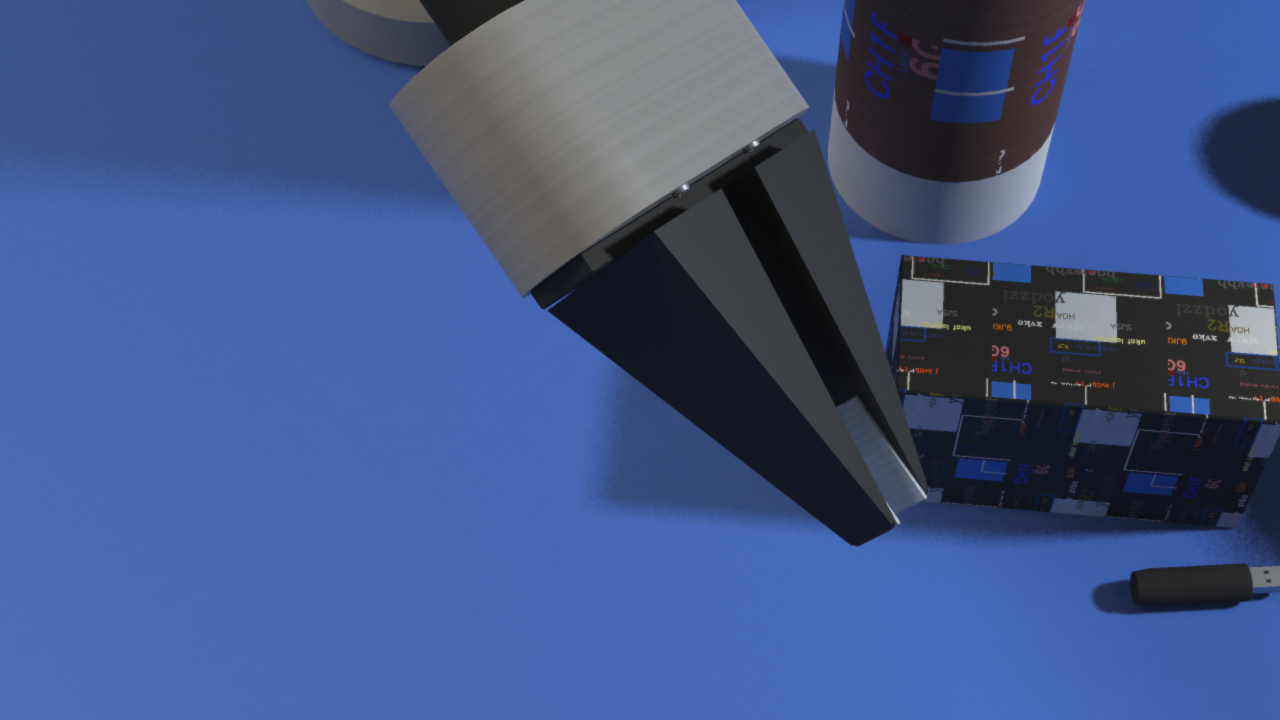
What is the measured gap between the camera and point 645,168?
53.4 centimetres

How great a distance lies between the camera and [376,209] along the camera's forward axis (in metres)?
0.862

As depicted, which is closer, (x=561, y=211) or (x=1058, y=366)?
(x=561, y=211)

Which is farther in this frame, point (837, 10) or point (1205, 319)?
point (837, 10)

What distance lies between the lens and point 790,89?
0.584 metres

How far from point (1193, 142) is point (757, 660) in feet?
0.988

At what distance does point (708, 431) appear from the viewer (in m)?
0.568

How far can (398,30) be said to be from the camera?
88.4 centimetres

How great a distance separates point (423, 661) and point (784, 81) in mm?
273

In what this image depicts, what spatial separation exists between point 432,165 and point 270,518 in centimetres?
27.2

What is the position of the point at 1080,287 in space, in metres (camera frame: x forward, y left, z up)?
(0.749, -0.155, 0.026)

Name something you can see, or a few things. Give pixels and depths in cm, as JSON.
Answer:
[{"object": "box", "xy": [1086, 388], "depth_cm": 72.6}]

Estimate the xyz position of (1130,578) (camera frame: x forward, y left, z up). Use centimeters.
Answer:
(76.3, -17.6, -7.8)

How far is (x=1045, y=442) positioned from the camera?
2.437ft

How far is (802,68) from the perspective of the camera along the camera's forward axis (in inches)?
35.58

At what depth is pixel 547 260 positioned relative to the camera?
532 mm

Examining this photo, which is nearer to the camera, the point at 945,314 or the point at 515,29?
the point at 515,29

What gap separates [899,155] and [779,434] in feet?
0.923
